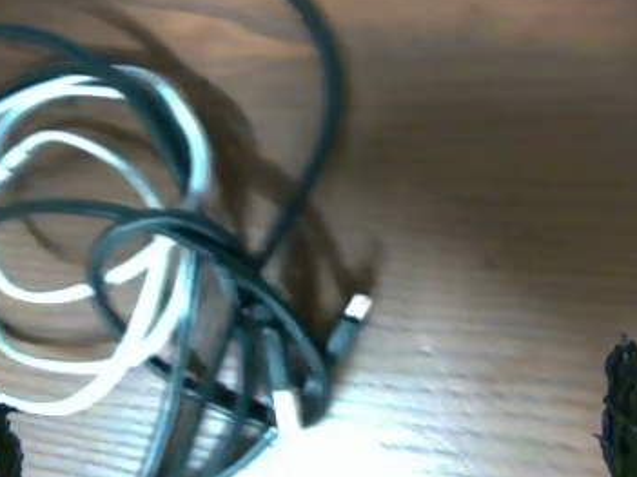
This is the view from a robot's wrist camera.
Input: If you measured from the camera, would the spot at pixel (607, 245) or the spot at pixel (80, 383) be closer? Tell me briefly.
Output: The spot at pixel (607, 245) is closer to the camera.
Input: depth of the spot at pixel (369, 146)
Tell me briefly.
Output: Depth: 16.8 cm.
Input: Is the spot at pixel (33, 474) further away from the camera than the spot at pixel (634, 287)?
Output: Yes.
